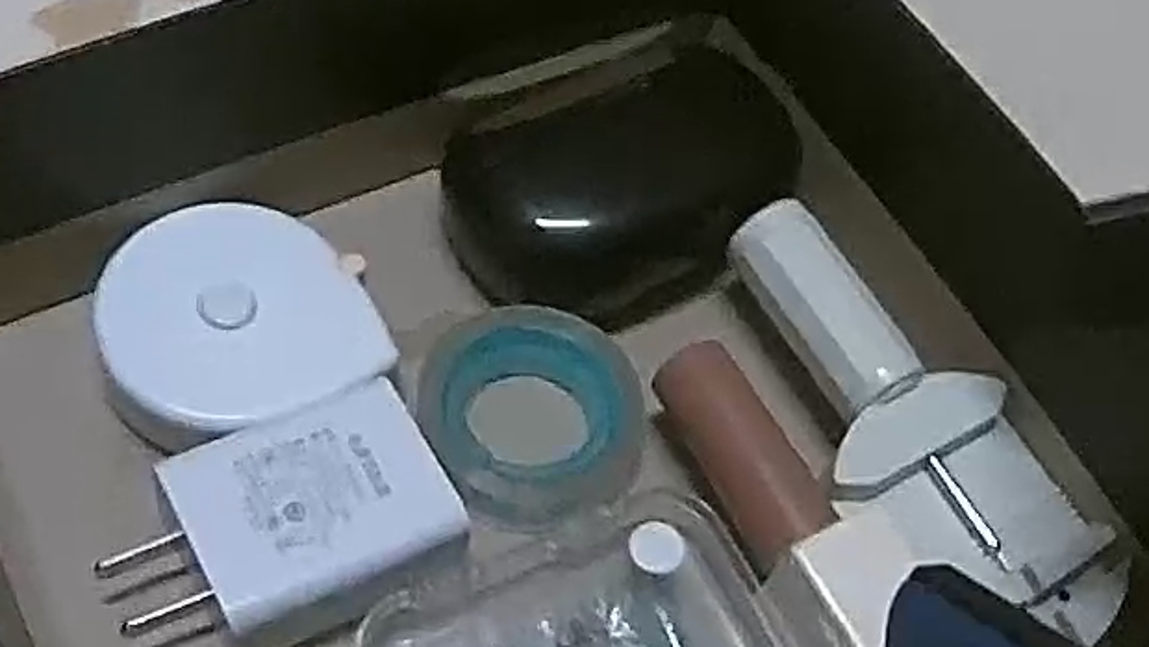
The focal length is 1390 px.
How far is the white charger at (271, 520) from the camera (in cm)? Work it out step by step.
Actual size ~ 3.8 cm
Endpoints: (232, 433), (321, 631)
Size in the image = sqrt((321 - 232)**2 + (631 - 433)**2) = 217 px
Distance from the camera = focal length * actual size / size in the image = 1390 * 3.8 / 217 = 24.3 cm
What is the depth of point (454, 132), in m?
0.290
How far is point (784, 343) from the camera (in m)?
0.290
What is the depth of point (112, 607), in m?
0.244
